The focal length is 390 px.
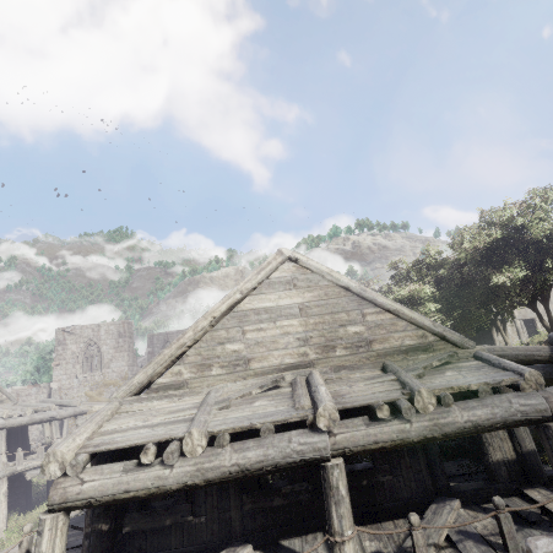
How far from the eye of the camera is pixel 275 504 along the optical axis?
28.5ft

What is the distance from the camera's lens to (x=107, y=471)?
23.7 ft

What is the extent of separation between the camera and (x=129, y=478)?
7076mm

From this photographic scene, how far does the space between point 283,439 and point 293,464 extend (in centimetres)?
41

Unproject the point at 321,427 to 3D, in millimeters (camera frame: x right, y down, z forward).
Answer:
(825, 2564, 6983)

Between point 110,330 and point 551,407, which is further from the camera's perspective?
point 110,330

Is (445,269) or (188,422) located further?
(445,269)

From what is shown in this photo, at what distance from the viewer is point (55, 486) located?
23.4 ft

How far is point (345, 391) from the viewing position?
26.7 feet

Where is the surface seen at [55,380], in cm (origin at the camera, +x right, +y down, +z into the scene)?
(-1866, 878, 3747)

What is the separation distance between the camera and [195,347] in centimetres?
999

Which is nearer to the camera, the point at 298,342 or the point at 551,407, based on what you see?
the point at 551,407

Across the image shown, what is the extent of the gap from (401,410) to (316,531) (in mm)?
3422

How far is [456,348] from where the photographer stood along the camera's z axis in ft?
31.4

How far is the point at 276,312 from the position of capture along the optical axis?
32.8 ft

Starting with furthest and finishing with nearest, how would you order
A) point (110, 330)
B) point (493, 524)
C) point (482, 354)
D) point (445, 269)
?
point (110, 330) → point (445, 269) → point (482, 354) → point (493, 524)

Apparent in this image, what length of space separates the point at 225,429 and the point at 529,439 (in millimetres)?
6902

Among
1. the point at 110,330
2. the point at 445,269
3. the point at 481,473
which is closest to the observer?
the point at 481,473

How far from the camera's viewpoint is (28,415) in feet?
77.3

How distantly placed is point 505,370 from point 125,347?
35.7m

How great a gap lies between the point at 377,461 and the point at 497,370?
10.8ft

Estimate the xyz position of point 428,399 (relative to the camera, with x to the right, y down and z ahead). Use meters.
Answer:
(2.82, 2.25, 7.20)

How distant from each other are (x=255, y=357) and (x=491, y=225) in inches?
705
